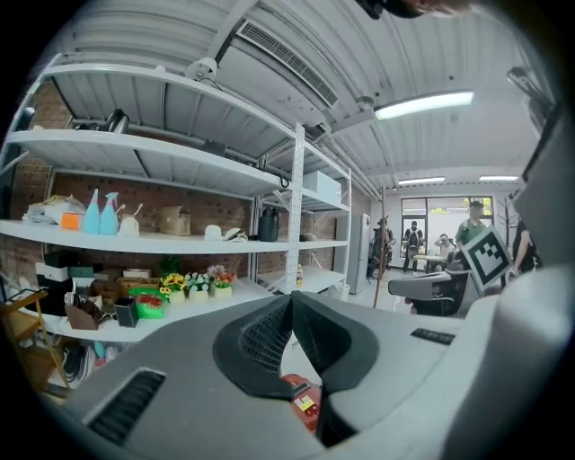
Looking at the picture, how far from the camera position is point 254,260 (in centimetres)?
136.8

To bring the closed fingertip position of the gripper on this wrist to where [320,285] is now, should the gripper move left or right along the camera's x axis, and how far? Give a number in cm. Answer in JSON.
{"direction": "right", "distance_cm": 29.7}

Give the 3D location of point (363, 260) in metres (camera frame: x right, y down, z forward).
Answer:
(1.405, 0.606, 2.340)

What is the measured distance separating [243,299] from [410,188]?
19.563ft

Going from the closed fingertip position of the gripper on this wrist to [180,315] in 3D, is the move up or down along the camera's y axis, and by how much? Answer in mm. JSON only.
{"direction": "down", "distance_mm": 421}

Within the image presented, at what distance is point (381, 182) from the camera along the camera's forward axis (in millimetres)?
3927

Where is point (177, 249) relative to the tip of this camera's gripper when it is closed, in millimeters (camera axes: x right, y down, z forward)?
(-476, 33, 365)

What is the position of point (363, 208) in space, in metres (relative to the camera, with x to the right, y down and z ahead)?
(2.427, -0.655, 4.078)

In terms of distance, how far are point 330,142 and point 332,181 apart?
0.904m

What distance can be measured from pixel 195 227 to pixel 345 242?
1.572 m

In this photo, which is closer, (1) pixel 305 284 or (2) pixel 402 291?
(2) pixel 402 291

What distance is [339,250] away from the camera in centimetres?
253.8

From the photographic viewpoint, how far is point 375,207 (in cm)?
475.9

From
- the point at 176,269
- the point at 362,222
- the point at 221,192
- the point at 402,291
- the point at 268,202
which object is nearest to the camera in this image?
the point at 402,291

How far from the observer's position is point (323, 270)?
1.768 metres

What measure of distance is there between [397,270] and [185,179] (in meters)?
5.685

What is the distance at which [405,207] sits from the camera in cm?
410.6

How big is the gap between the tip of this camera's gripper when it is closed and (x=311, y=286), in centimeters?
122.5

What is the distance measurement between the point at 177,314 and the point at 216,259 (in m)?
0.662

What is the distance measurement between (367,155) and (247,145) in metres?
2.748

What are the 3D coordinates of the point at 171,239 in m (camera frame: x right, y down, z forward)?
(-0.531, 0.047, 0.500)

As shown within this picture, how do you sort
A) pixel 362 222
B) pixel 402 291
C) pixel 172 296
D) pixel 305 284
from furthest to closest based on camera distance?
pixel 362 222, pixel 305 284, pixel 172 296, pixel 402 291

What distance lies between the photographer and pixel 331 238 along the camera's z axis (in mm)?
2641

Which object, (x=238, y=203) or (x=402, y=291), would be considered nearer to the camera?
(x=402, y=291)

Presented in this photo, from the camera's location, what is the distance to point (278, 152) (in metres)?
1.239

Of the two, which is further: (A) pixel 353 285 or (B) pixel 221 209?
(A) pixel 353 285

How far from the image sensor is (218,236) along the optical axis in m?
0.711
